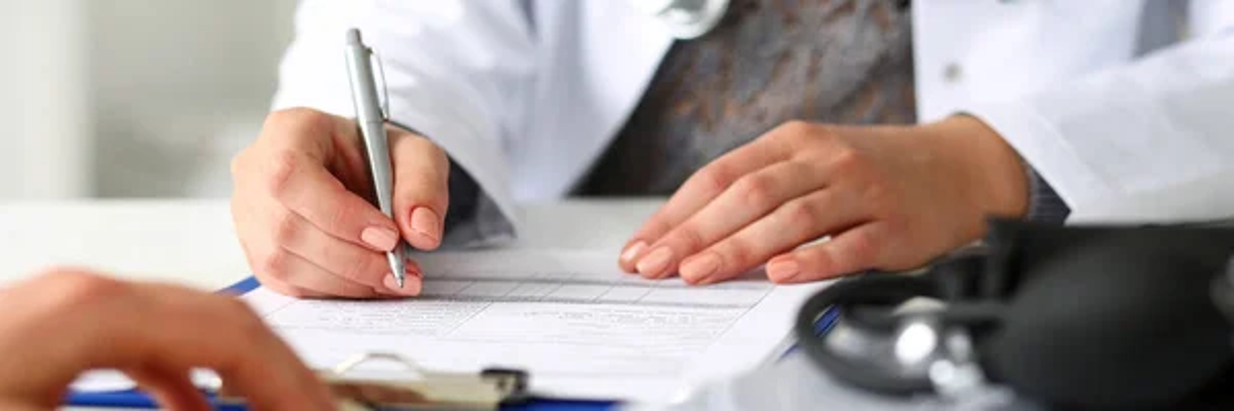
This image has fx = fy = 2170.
What's the biggest dimension of the silver pen located at [375, 138]?
Answer:
The real-world length of the silver pen located at [375, 138] comes to approximately 13.1 cm.
For my lab report, what is the width of the silver pen located at [375, 138]?
Answer:
Side to side, the width of the silver pen located at [375, 138] is about 1.0 cm.
How far is the medical form located at [550, 325] from where the picture was taken?
Answer:
The medical form located at [550, 325] has a depth from the camera of 96.9 cm.
Camera-to-silver pen located at [375, 138] range?
Answer:
The distance between the camera and the silver pen located at [375, 138] comes out to 107.8 cm.
